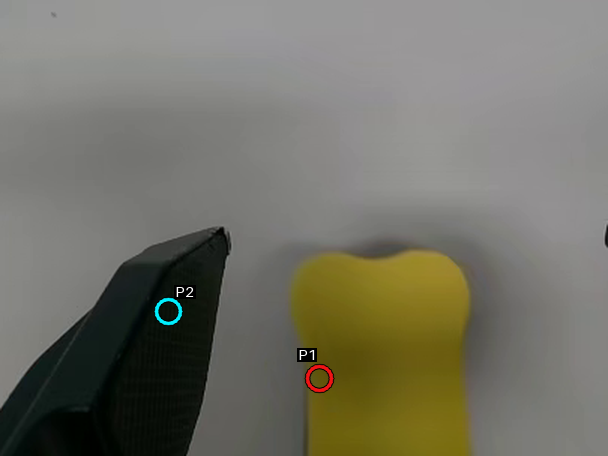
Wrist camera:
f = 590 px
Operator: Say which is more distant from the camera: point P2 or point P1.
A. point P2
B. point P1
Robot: B
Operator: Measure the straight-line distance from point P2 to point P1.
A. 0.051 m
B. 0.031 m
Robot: A
